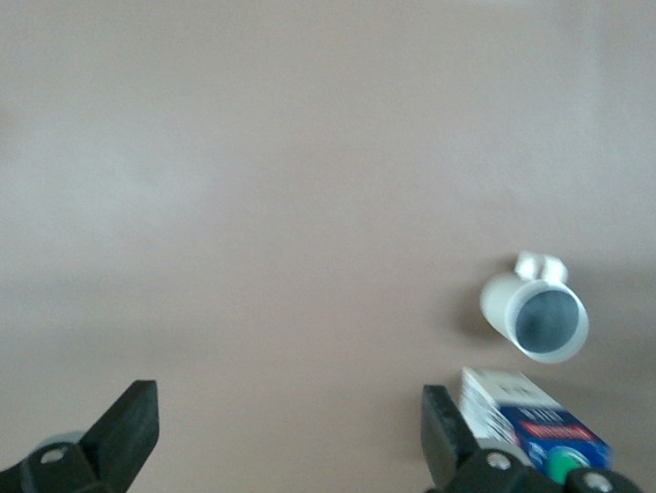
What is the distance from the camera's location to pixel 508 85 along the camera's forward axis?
0.561 metres

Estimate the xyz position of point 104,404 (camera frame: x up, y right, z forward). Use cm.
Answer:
(-21.4, -30.2, 60.2)

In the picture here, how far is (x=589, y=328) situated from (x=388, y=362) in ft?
0.855

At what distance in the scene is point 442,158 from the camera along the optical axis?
1.867ft

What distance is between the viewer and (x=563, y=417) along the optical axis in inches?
17.84

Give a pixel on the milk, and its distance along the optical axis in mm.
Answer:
(530, 427), 430 mm

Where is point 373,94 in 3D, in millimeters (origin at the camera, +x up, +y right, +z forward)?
(192, 58, 565)

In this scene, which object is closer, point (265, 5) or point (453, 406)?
point (453, 406)

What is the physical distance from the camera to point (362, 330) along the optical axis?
587 millimetres

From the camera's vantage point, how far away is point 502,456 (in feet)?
0.350

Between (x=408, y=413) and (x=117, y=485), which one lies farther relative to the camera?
(x=408, y=413)

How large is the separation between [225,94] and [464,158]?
0.315 meters

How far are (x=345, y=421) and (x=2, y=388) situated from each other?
470 mm

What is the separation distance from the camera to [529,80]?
56.0cm

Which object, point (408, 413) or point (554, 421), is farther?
point (408, 413)

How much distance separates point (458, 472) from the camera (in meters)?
0.107

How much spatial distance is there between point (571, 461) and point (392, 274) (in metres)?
0.275

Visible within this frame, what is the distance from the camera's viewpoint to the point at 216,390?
0.597 metres
